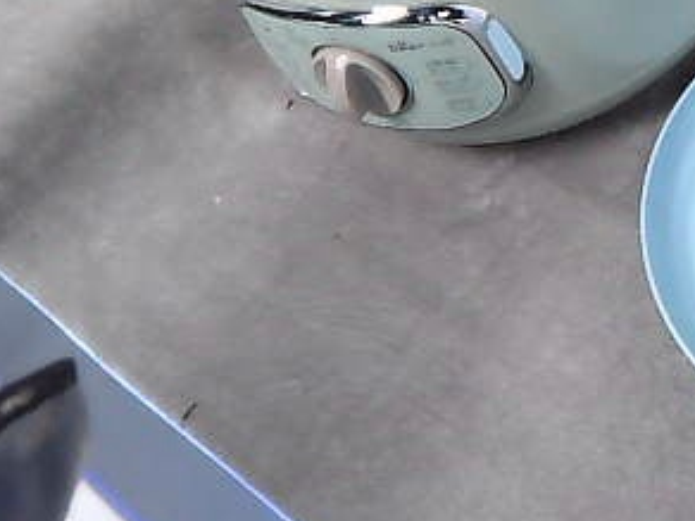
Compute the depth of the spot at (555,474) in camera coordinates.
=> 15.9 inches
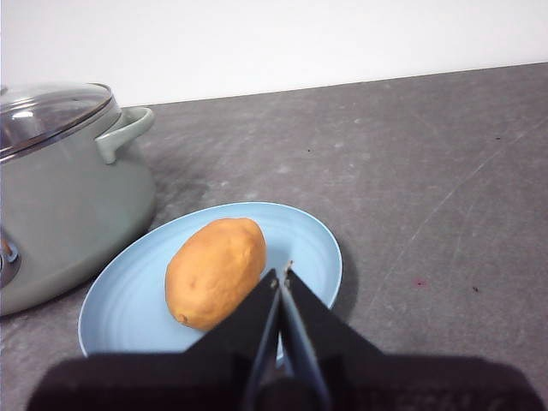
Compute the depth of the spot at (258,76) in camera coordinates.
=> 30.7 inches
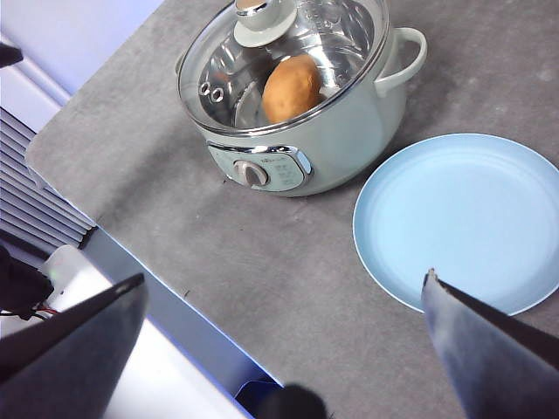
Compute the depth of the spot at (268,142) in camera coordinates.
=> 15.0 inches
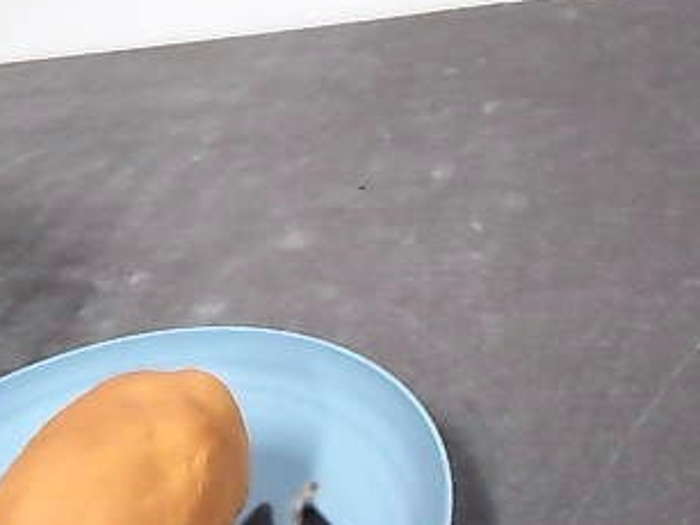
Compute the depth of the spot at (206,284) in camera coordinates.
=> 18.2 inches
